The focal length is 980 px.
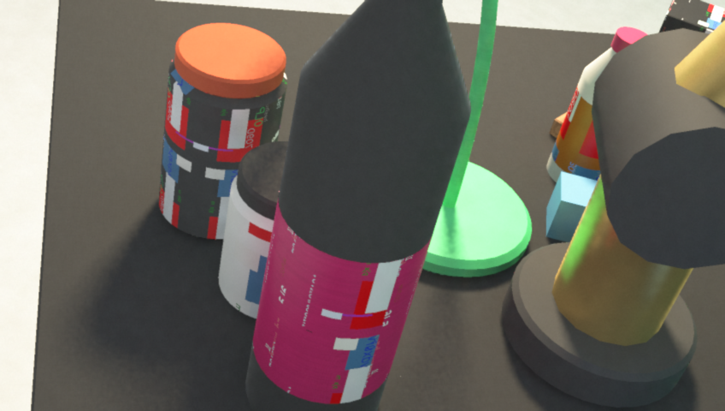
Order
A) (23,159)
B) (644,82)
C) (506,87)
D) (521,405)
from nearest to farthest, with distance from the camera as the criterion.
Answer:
(644,82)
(521,405)
(506,87)
(23,159)

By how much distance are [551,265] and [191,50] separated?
30.2cm

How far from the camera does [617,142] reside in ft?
1.92

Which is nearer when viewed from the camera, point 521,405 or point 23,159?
point 521,405

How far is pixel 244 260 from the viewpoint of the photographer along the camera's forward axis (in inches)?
25.30

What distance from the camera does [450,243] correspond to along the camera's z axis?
2.458 feet

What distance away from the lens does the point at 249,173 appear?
627mm

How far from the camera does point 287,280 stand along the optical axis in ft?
1.76

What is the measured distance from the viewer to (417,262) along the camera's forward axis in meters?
0.53

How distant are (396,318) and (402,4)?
0.19 metres

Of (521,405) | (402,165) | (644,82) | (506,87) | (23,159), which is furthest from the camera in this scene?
(23,159)

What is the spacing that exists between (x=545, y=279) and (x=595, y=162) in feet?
0.56

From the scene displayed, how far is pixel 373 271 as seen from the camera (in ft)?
1.69

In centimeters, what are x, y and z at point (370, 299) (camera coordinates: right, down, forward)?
(0.4, 5.0, 52.8)

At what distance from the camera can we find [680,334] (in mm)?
695

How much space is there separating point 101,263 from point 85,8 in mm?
351

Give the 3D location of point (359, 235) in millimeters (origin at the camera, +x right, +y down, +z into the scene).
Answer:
(-2, 15, 497)

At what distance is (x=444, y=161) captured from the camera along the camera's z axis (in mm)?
484

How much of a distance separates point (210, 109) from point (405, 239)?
0.20 meters

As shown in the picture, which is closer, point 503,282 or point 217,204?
point 217,204

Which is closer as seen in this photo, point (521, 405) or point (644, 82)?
point (644, 82)

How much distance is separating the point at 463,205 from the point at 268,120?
0.20 m

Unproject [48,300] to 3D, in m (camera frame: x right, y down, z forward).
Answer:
(-0.209, 0.063, 0.653)
